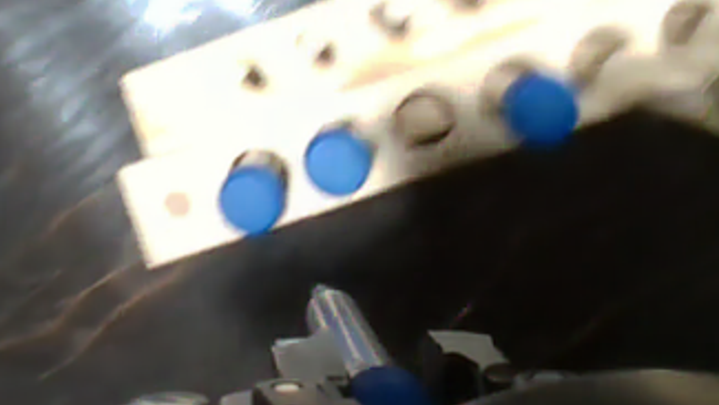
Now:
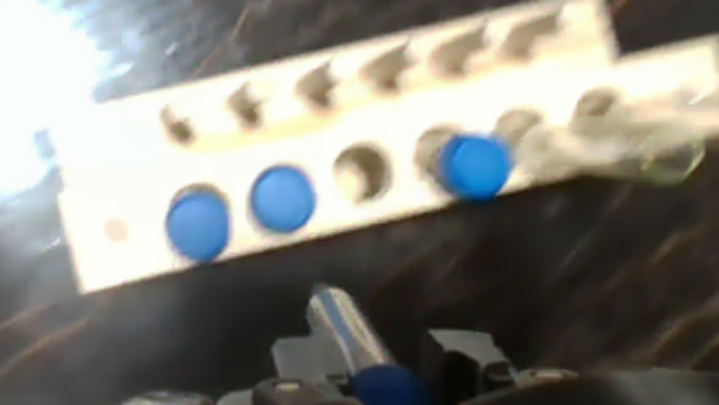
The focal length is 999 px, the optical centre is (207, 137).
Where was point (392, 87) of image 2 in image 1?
[481, 2]
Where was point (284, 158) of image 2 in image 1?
[344, 111]
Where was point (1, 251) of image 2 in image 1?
[92, 210]
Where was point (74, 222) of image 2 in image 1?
[137, 199]
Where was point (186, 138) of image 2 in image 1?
[264, 81]
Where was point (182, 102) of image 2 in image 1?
[255, 45]
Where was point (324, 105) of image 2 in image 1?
[406, 30]
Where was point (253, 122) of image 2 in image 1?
[332, 57]
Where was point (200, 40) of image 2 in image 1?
out of view
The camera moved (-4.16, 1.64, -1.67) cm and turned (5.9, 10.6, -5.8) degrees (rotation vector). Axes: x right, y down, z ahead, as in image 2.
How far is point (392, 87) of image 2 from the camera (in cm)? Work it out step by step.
In image 1: (481, 2)
Lens distortion: small
With the camera's turn undone = (481, 2) rotated by (-5.9, -10.6, 5.8) degrees = (295, 127)
Disparity in x = 295 - 392 = -97 px
Pixels from centre = 295 - 207 = 88 px
Depth = (focal length * move right - pixels from centre * move ahead) / disparity = (999 * (-4.16) - 88 * (-1.67)) / (-97) = (-4155.84 - (-146.96)) / (-97) = -4008.88 / (-97) = 41.3 cm
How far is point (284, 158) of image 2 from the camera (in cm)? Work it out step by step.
In image 1: (344, 111)
Lens distortion: small
With the camera's turn undone = (344, 111) rotated by (-5.9, -10.6, 5.8) degrees = (155, 219)
Disparity in x = 155 - 284 = -129 px
Pixels from centre = 155 - 207 = -52 px
Depth = (focal length * move right - pixels from centre * move ahead) / disparity = (999 * (-4.16) - (-52) * (-1.67)) / (-129) = (-4155.84 - 86.84) / (-129) = -4242.68 / (-129) = 32.9 cm
